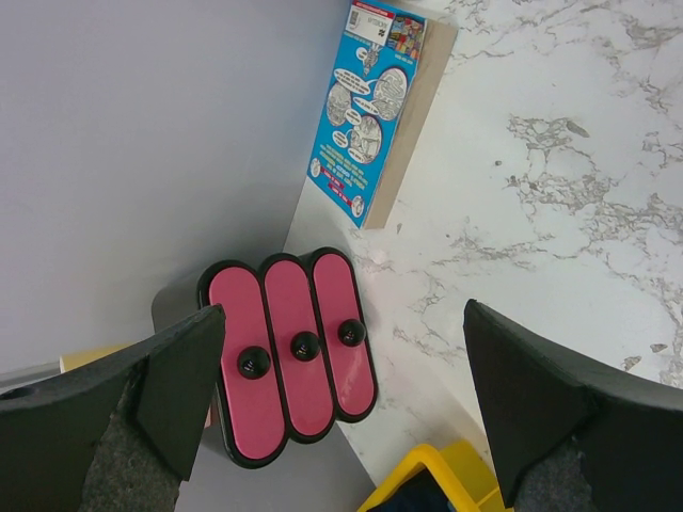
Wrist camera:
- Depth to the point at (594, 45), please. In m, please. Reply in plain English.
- The point at (594, 45) is at a depth of 0.269 metres.
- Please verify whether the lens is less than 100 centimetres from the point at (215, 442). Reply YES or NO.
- YES
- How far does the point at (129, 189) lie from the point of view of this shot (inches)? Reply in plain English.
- The camera is separated from the point at (129, 189) by 16.7 inches.
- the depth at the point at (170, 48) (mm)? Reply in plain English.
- The depth of the point at (170, 48) is 358 millimetres.
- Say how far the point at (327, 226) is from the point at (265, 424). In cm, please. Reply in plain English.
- As the crow flies, the point at (327, 226) to the point at (265, 424) is 24.3 centimetres.
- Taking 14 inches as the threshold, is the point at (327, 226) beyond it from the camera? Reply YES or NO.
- YES
